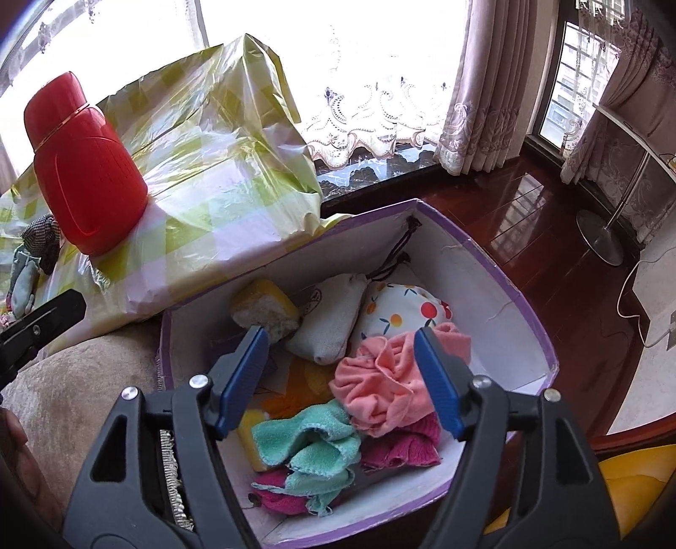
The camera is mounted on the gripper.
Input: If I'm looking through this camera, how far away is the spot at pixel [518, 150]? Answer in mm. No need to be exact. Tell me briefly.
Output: Approximately 1220 mm.
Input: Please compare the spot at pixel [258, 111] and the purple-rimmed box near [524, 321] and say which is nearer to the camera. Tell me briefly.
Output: The purple-rimmed box near [524, 321] sits closer.
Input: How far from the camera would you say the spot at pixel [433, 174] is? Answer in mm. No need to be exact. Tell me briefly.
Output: The depth is 1208 mm.
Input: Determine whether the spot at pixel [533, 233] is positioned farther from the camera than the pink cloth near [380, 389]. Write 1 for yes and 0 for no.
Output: 1
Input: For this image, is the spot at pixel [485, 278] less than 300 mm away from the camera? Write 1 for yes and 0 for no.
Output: 1
